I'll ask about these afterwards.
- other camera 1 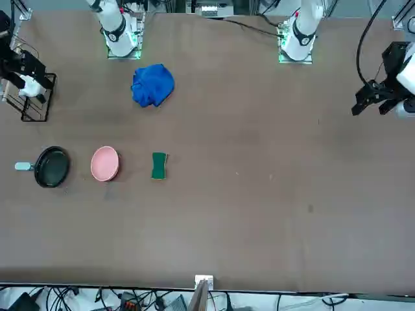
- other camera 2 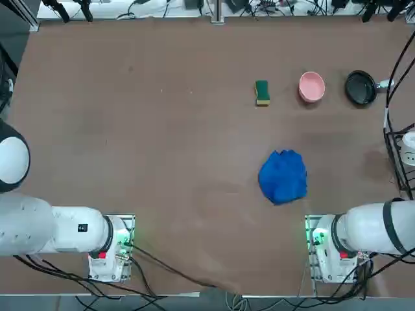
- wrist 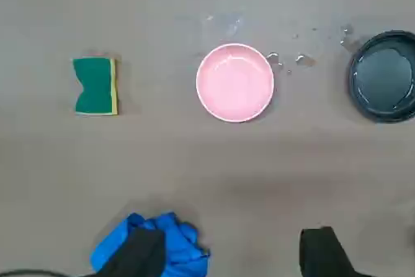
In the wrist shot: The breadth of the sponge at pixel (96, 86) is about 65 millimeters.
